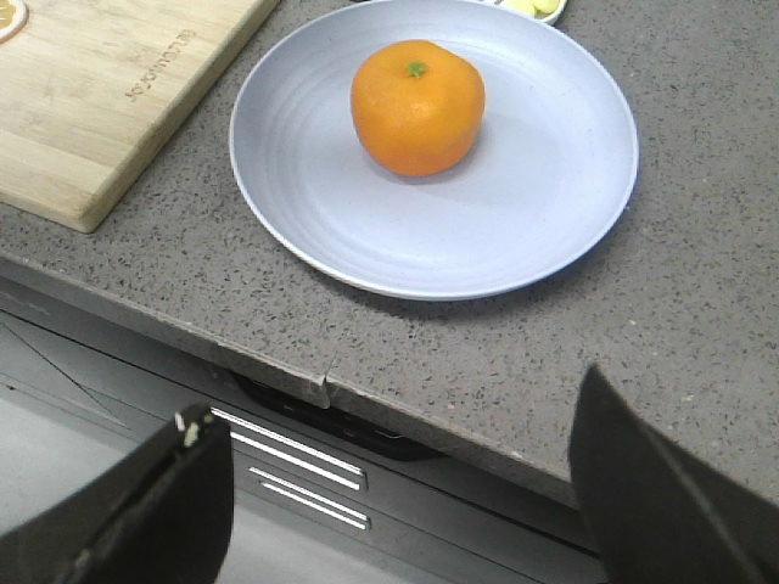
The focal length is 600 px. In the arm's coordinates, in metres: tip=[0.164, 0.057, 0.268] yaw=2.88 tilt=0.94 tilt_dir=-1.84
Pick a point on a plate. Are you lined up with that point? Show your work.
Plate: pixel (542, 185)
Spot straight below the gripper: (398, 568)
Offset right in the image ≈ 0.089 m
Offset up in the image ≈ 0.199 m
Image right, in the arm's axes = (cos(yaw), sin(yaw)) = (cos(2.88), sin(2.88)) = (-0.966, 0.259)
Image up, in the arm's axes = (-sin(yaw), cos(yaw)) = (-0.259, -0.966)
Move = offset right × image right + offset up × image up = 0.089 × (-0.966, 0.259) + 0.199 × (-0.259, -0.966) = (-0.138, -0.169) m
New position = tip + move = (0.164, 0.057) + (-0.138, -0.169) = (0.026, -0.112) m
Length of the move = √((-0.138)² + (-0.169)²) = 0.218 m
Lined up (within 0.02 m)? 0.218 ≥ 0.02, so no
